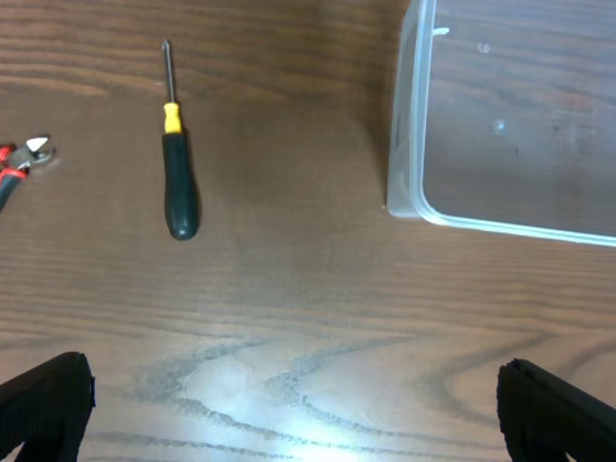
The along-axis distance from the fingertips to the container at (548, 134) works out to 26.1 centimeters.
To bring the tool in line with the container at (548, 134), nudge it right.
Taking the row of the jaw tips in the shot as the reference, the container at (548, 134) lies above it.
